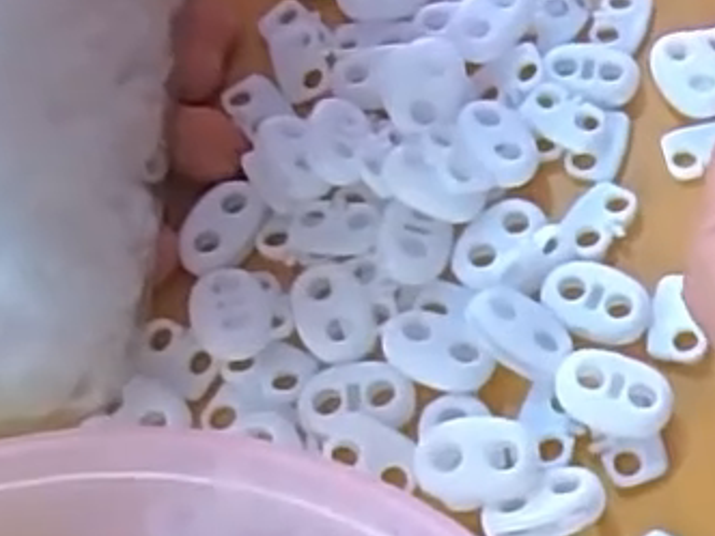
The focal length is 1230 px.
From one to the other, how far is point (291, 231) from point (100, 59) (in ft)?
0.216

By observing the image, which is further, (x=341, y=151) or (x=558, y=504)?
(x=341, y=151)

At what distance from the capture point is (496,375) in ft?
0.774

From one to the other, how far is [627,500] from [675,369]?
2.7 centimetres

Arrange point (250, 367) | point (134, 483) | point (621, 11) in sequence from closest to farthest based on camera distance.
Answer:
point (134, 483) → point (250, 367) → point (621, 11)

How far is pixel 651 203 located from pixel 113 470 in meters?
0.116

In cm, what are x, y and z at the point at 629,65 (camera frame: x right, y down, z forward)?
(6.0, -4.5, 26.4)

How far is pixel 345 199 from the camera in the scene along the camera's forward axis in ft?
0.853

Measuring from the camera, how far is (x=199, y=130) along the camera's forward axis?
10.70 inches

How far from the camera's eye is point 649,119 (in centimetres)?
26.2

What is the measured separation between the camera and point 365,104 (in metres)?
0.273

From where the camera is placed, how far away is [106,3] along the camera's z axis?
0.298 m

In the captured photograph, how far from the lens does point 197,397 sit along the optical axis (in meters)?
0.251

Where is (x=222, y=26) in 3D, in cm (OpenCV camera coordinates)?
(-3.0, -5.5, 28.7)

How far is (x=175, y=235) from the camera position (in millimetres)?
262

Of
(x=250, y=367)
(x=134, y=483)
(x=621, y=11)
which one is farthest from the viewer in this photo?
(x=621, y=11)

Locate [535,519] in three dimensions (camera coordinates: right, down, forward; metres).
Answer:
(0.031, 0.044, 0.216)

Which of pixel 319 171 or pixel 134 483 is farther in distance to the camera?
pixel 319 171

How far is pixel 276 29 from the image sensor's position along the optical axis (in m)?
0.289

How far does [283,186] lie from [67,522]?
0.264ft

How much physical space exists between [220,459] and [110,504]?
0.020 meters

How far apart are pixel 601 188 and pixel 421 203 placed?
0.039 m

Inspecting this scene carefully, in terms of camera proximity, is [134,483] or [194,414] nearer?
[134,483]
